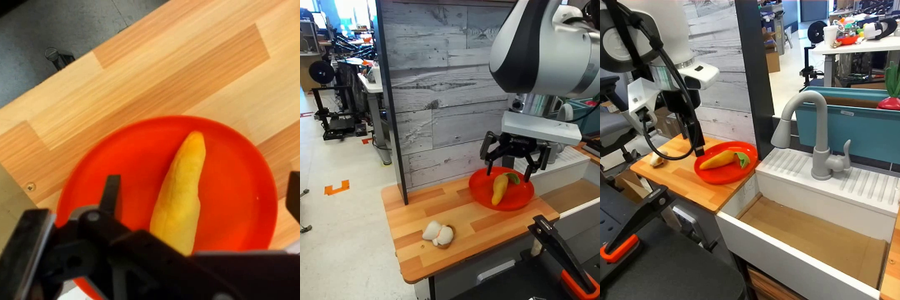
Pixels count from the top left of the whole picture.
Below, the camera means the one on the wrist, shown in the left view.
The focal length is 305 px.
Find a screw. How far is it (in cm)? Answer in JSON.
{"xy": [30, 187], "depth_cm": 24.5}
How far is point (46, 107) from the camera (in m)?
0.229
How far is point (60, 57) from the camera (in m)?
0.376
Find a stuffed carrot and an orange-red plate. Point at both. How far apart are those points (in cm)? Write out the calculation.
Stuffed carrot: at (181, 191), depth ≈ 23.4 cm
Orange-red plate: at (237, 200), depth ≈ 27.2 cm
Offset across the image ≈ 5.5 cm
Depth offset = 27.2 - 23.4 = 3.8 cm
Total distance = sqrt(offset across the image^2 + depth offset^2) = sqrt(5.5^2 + 3.8^2) = 6.7 cm
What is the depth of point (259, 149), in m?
0.266
